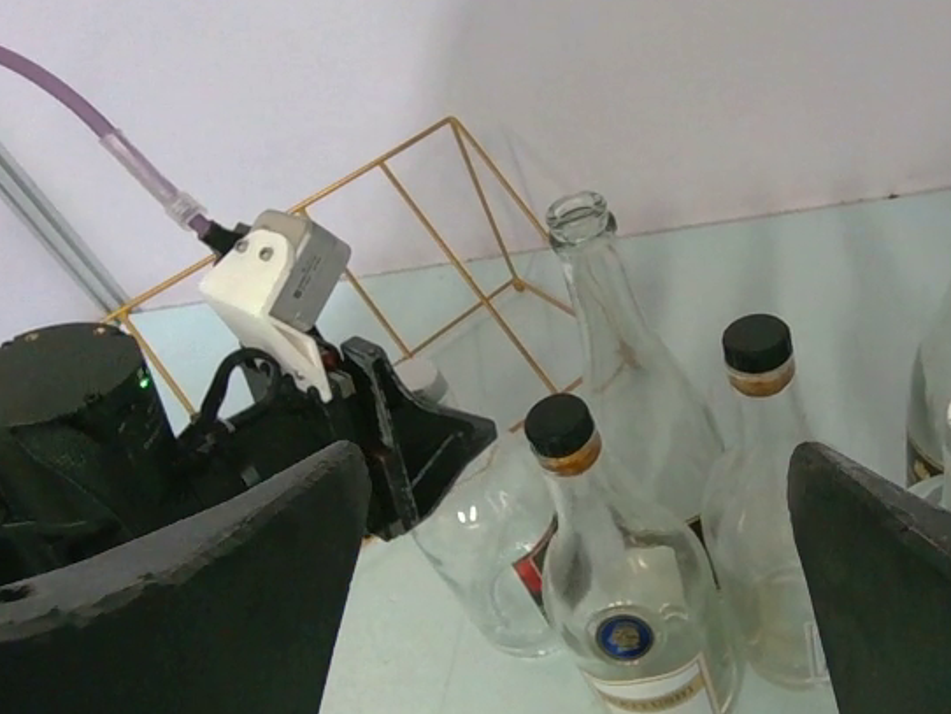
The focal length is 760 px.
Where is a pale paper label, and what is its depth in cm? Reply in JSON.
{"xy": [660, 707], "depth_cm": 40.2}
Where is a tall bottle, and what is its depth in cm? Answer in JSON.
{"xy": [629, 581], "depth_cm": 35.1}
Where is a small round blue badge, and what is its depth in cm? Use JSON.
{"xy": [623, 634], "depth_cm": 35.8}
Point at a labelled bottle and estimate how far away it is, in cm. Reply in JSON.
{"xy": [748, 523], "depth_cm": 37.7}
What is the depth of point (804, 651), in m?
0.416
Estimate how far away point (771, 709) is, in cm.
45.3
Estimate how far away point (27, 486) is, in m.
0.249
